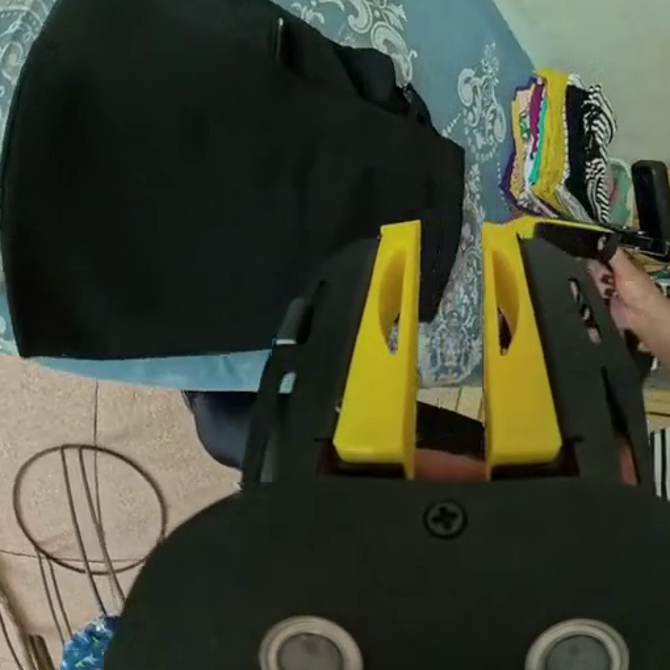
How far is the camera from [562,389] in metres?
0.07

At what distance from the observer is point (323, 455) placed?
0.238ft

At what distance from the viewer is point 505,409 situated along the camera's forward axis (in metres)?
0.07

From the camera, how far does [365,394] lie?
0.08m

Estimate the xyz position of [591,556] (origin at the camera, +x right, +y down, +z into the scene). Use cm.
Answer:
(3.5, 3.7, 4.3)

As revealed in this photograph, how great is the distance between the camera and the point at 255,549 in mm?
58

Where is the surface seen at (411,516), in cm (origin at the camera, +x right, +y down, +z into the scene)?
(1.0, 2.9, 5.6)

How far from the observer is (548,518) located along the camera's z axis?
0.161 ft

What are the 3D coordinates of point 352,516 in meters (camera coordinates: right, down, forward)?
(0.001, 0.029, 0.058)

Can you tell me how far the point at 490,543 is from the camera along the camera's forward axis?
50 millimetres

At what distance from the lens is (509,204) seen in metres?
0.77

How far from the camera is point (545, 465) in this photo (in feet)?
0.20
